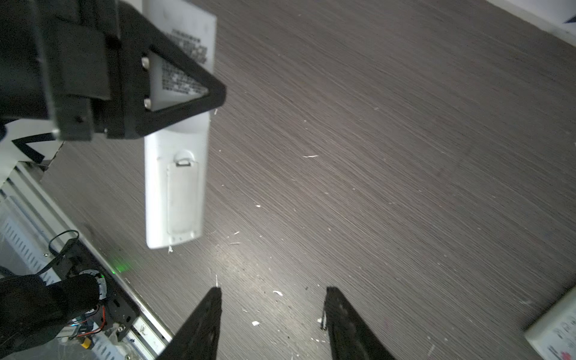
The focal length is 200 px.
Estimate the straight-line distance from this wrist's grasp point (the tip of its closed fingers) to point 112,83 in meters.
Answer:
0.135

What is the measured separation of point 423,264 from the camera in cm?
29.5

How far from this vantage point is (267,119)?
13.78 inches

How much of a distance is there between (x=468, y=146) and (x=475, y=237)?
123 millimetres

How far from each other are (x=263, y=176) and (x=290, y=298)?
7.53 inches

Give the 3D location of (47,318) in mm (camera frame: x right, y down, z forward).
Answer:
(-316, 177, 278)

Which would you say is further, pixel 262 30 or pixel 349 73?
pixel 262 30

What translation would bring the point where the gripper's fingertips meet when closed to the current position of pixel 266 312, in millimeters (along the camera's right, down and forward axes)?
(-13, 148, 235)

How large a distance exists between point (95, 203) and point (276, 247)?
0.370 m

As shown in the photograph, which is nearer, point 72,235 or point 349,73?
point 349,73

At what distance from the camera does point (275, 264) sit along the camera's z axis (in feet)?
1.088

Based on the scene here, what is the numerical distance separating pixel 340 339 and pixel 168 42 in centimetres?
17.6

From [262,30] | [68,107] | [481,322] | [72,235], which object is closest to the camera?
[68,107]

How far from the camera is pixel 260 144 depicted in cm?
34.9

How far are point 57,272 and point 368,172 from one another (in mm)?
600

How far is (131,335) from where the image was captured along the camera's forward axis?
14.43 inches

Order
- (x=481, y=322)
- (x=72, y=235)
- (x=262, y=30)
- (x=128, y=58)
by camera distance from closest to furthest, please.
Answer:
(x=128, y=58)
(x=481, y=322)
(x=262, y=30)
(x=72, y=235)

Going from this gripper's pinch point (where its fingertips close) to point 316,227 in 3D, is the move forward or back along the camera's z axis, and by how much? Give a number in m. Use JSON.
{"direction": "forward", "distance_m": 0.230}

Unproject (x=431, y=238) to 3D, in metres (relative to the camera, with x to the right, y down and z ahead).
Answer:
(0.229, 0.076, 0.295)

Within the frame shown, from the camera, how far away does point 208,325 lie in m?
0.073

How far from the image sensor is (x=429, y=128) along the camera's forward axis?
1.003 feet

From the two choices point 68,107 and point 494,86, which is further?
point 494,86

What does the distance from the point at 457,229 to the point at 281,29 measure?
16.19 inches

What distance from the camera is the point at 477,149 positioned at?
293mm

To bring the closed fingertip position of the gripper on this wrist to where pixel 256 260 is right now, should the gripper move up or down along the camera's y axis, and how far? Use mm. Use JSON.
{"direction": "down", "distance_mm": 72}

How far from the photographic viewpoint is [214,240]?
1.156 feet

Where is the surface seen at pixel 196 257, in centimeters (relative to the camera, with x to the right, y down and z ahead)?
(-13.8, 12.4, 35.6)
